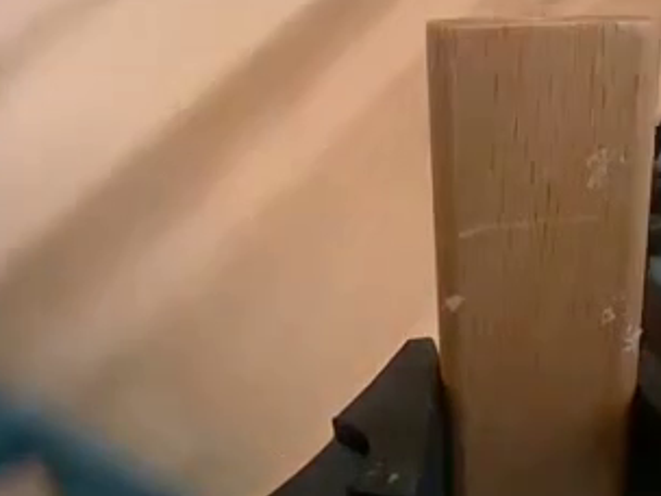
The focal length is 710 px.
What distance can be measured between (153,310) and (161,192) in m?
0.04

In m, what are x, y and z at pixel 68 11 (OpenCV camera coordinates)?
(-0.079, -0.073, 0.238)

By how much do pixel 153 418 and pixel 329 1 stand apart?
0.17 m

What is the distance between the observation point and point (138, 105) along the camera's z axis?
9.96 inches

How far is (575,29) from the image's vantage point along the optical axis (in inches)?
2.79

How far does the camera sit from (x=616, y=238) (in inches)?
3.02

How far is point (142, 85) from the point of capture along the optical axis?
0.25m

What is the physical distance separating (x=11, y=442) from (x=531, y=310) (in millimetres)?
215

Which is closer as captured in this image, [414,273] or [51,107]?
[51,107]

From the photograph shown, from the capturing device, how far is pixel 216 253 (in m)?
0.27

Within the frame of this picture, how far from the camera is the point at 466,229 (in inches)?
3.13

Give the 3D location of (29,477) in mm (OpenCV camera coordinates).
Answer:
(-97, 76, 252)

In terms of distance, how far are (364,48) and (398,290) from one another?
106 millimetres

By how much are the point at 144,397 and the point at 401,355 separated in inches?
7.36

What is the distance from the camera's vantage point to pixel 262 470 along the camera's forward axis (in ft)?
0.97

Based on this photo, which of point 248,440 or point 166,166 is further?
point 248,440

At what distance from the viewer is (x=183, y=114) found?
261 mm

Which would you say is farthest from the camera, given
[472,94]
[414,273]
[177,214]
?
[414,273]

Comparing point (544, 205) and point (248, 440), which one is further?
point (248, 440)

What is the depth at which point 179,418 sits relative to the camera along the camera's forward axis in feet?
0.90

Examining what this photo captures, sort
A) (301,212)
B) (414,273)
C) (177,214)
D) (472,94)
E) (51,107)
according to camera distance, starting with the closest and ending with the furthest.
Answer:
(472,94) < (51,107) < (177,214) < (301,212) < (414,273)

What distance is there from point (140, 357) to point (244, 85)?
10.5 cm

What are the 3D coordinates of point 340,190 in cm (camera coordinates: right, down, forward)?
(0.5, -2.4, 29.7)
